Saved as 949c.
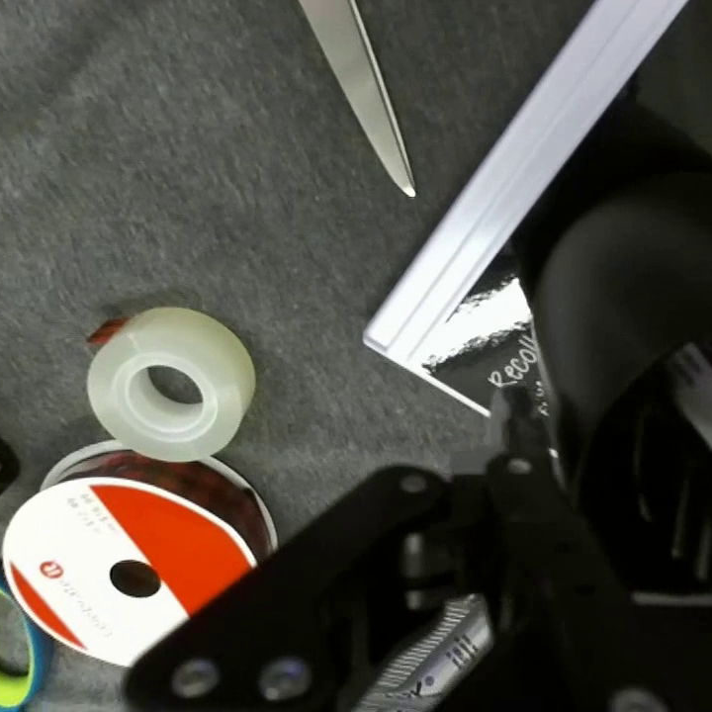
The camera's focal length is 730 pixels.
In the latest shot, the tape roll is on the left.
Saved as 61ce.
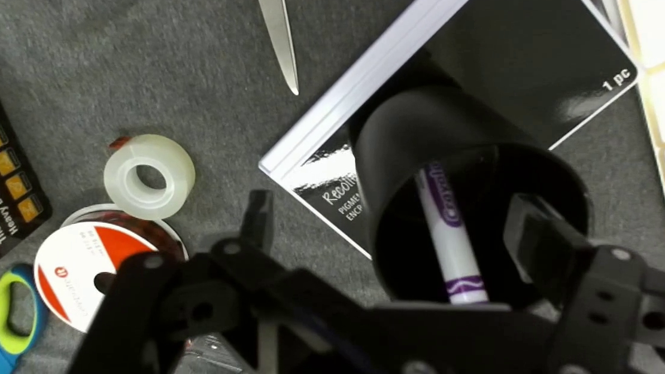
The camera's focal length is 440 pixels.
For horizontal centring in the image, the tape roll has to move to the right.
